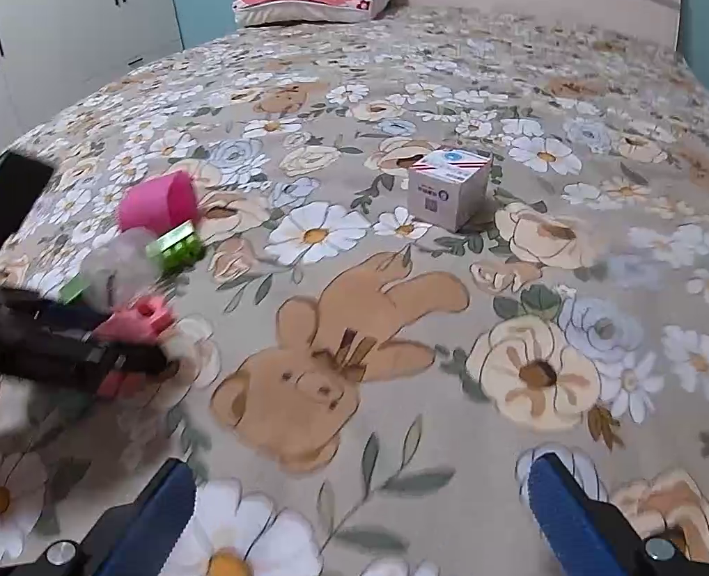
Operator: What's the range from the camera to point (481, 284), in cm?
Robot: 26.2 centimeters
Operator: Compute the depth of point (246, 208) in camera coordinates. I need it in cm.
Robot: 37.0 centimeters
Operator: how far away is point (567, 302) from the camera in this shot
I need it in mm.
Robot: 242 millimeters
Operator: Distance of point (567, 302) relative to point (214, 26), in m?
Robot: 2.653 meters
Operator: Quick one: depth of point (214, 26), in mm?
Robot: 2120 millimeters
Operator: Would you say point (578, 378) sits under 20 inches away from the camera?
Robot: Yes
